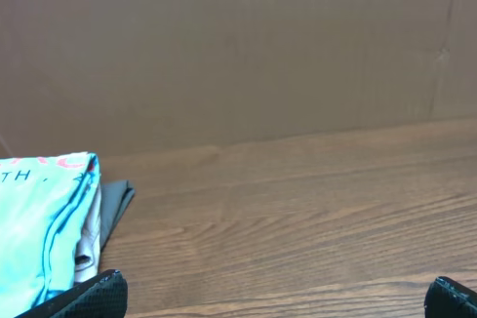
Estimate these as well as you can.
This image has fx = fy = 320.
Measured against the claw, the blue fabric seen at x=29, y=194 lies left.
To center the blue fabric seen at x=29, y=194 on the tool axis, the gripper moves 26 centimeters to the left and 9 centimeters down.
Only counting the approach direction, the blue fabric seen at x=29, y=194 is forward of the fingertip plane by 21 centimeters.
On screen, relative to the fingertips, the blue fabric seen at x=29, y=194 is higher.
